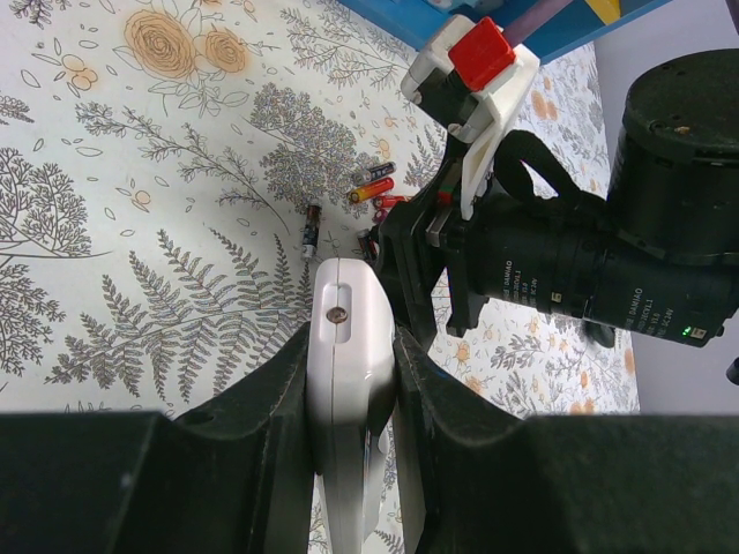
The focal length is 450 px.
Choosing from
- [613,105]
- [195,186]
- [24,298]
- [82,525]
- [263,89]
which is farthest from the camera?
[613,105]

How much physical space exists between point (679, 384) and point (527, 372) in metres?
0.40

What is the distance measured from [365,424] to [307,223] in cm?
22.0

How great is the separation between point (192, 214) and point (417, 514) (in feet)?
0.73

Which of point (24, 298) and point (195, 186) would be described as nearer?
point (24, 298)

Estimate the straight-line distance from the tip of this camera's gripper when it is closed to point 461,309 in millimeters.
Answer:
109

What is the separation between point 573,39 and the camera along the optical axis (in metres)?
0.42

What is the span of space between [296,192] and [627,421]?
0.29m

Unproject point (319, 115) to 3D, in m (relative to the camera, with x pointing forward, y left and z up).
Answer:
(0.330, 0.030, 0.120)

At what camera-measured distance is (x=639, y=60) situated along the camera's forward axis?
782mm

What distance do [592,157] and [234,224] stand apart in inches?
25.20

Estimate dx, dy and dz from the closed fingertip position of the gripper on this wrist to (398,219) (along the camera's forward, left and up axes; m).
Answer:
(0.056, -0.019, 0.046)

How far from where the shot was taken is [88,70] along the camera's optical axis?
228 millimetres

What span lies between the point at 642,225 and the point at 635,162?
1.06 inches

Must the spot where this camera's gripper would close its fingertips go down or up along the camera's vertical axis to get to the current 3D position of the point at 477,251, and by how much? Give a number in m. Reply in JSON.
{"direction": "up", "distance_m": 0.033}

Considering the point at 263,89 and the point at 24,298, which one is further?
the point at 263,89

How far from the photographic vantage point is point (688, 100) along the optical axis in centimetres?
14.3

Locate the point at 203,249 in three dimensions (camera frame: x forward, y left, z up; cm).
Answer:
(25.7, 8.9, 1.8)

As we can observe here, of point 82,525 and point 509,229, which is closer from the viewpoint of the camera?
point 82,525

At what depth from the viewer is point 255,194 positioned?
28.5cm

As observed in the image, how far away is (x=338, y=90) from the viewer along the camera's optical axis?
0.35 m

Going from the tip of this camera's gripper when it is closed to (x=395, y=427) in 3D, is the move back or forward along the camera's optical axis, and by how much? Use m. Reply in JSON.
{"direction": "back", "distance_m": 0.035}

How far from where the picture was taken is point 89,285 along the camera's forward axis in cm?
21.5

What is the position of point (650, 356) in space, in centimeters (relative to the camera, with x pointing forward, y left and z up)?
(72.7, -47.1, -12.1)

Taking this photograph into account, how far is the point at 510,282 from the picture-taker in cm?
22.2

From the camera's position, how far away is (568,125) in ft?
2.15

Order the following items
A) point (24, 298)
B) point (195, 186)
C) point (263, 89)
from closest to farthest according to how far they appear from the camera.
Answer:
point (24, 298)
point (195, 186)
point (263, 89)
